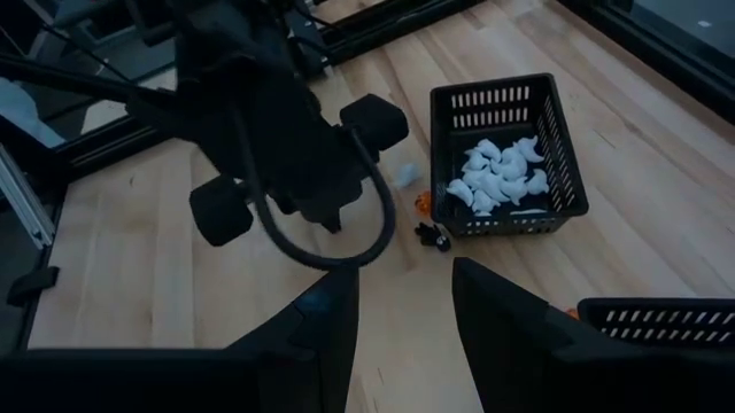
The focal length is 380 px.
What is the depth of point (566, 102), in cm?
39.1
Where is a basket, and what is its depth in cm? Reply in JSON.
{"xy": [501, 110], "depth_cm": 37.7}
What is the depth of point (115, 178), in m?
0.52
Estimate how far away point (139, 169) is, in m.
0.51
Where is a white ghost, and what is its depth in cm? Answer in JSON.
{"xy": [457, 188], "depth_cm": 34.8}
